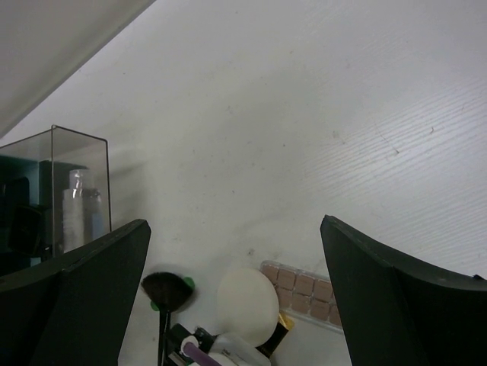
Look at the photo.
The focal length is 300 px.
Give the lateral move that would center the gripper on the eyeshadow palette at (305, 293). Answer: 2.8 in right
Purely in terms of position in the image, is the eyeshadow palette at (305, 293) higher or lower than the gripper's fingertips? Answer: lower
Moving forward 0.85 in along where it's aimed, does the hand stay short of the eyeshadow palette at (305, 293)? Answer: yep
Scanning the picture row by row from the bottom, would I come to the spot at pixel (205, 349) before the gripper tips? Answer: yep
